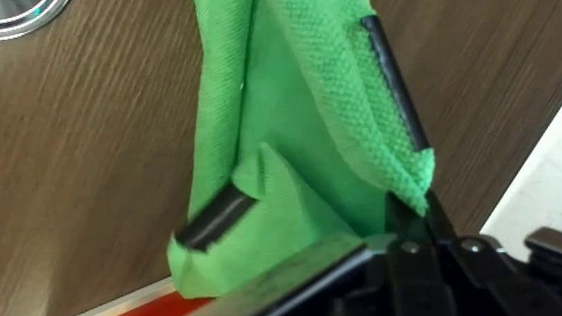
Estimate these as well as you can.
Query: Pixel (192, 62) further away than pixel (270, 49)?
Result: yes
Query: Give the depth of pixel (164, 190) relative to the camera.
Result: roughly 338 mm
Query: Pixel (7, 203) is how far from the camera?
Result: roughly 327 mm
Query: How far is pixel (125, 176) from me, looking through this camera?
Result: roughly 331 mm
